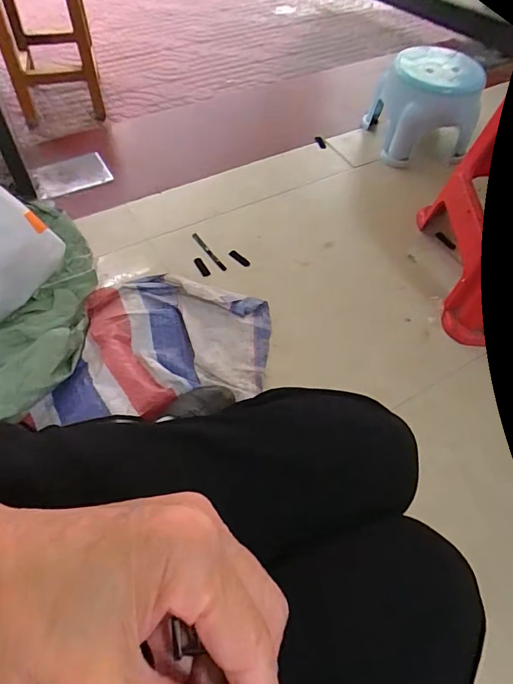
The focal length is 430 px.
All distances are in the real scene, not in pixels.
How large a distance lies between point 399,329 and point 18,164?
33.32 inches

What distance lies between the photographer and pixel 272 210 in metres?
1.06

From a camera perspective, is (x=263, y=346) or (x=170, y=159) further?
(x=170, y=159)

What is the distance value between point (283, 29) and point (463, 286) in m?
1.57

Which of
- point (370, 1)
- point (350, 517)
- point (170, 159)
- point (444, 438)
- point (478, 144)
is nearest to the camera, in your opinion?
point (350, 517)

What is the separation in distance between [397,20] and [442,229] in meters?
1.31

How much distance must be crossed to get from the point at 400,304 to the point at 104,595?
0.86 metres

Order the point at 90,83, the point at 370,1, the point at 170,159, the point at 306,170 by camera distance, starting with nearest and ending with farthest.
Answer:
the point at 90,83 → the point at 306,170 → the point at 170,159 → the point at 370,1

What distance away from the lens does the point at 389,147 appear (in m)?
1.21

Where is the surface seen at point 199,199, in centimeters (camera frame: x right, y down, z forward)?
(-14.1, -34.9, 106.5)

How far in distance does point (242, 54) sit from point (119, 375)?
1535mm

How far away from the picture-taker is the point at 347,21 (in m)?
1.85

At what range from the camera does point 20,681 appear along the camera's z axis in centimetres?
12.3

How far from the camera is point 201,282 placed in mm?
920

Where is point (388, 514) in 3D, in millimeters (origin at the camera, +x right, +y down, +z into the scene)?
(89, 115, 291)

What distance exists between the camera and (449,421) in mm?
782

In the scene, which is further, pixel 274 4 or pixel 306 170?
pixel 274 4

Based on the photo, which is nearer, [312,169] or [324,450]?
[324,450]

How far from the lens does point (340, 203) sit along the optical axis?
1099 millimetres

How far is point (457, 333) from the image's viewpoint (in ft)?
2.86

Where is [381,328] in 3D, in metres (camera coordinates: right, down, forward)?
(0.255, -0.028, 0.888)

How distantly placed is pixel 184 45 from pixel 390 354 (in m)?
1.55

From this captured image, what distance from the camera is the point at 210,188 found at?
3.578 feet
